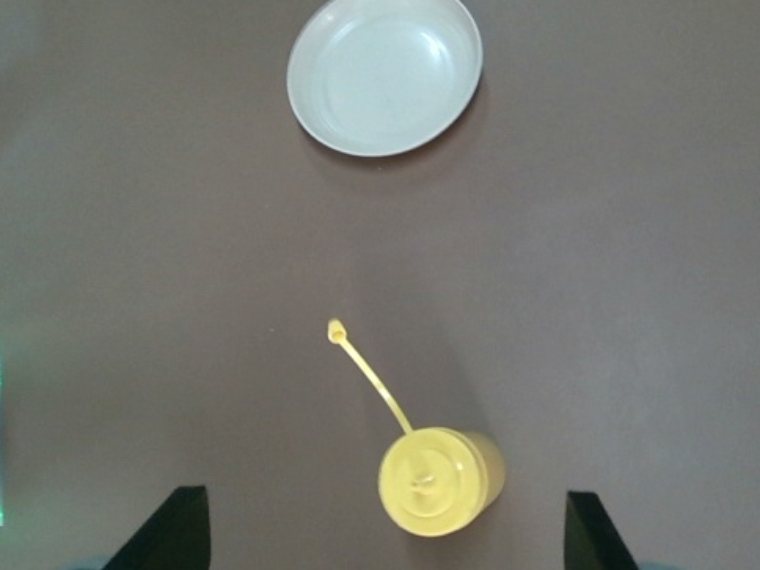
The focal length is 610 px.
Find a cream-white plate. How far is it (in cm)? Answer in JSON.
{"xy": [385, 62], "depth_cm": 62.3}
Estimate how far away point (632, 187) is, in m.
0.544
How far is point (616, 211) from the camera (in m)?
0.541
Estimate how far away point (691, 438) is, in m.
0.483
